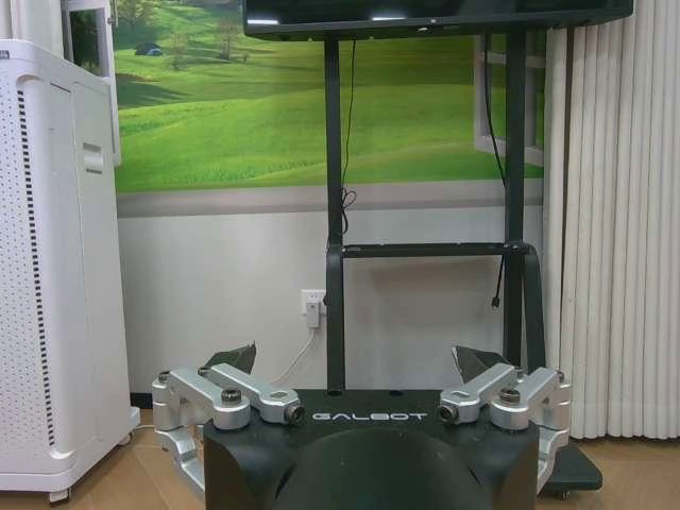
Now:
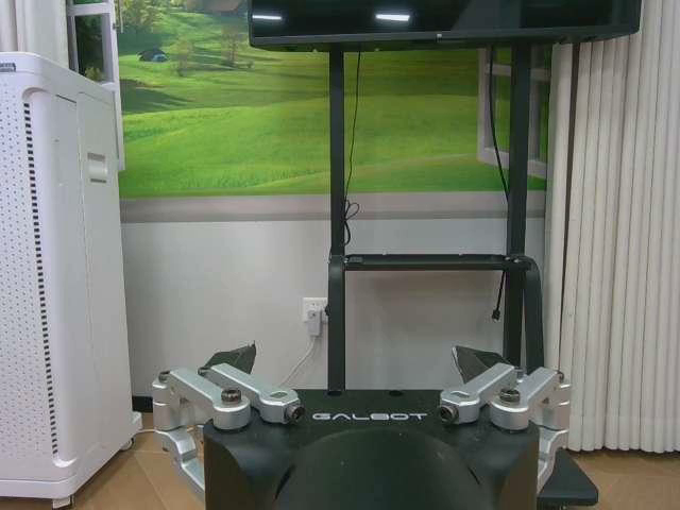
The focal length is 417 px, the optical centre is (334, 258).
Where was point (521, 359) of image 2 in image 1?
[521, 346]
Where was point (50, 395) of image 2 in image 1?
[47, 391]
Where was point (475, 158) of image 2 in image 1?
[472, 147]
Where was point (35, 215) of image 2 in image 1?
[30, 203]
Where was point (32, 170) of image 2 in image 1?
[26, 158]
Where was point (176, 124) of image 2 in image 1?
[172, 118]
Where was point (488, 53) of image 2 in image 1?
[482, 41]
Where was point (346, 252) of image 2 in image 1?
[344, 242]
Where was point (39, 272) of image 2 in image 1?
[35, 261]
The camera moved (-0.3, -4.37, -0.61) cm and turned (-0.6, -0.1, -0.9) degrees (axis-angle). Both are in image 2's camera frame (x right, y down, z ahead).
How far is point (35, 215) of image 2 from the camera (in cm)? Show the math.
Same point in image 1: (30, 203)
Lens distortion: small
With the camera's turn undone = (30, 203) rotated by (0.6, 0.1, 0.9) degrees = (32, 194)
Shift in y = 194 - 215 = -21 px
Pixels from centre = 194 - 258 = -64 px
Depth = (focal length * move down - pixels from centre * move ahead) / shift = (417 * (-4.37) - (-64) * (-0.61)) / (-21) = (-1822.29 - 39.04) / (-21) = -1861.33 / (-21) = 88.6 cm
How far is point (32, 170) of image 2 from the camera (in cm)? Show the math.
Same point in image 1: (26, 158)
Lens distortion: small
With the camera's turn undone = (26, 158) rotated by (0.6, 0.1, 0.9) degrees = (28, 149)
Shift in y = 149 - 170 = -21 px
Pixels from centre = 149 - 258 = -109 px
Depth = (focal length * move down - pixels from centre * move ahead) / shift = (417 * (-4.37) - (-109) * (-0.61)) / (-21) = (-1822.29 - 66.49) / (-21) = -1888.78 / (-21) = 89.9 cm
